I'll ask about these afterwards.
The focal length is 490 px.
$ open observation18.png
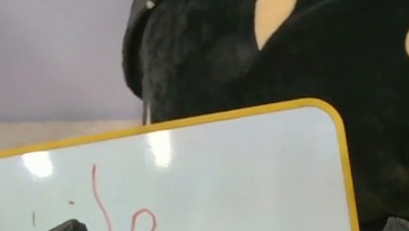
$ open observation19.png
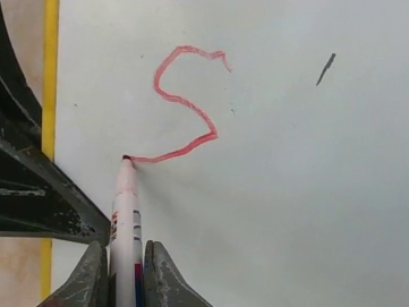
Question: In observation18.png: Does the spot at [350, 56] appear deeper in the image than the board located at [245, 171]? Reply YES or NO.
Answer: YES

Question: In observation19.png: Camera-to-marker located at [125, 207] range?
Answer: 16.3 centimetres

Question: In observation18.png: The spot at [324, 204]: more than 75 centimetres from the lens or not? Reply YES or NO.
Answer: NO

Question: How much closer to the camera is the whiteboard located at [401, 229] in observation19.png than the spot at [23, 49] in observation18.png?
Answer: 62.5 centimetres

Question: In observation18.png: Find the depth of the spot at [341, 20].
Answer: 45.3 centimetres

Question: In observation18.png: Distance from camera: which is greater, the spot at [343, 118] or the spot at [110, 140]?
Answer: the spot at [343, 118]

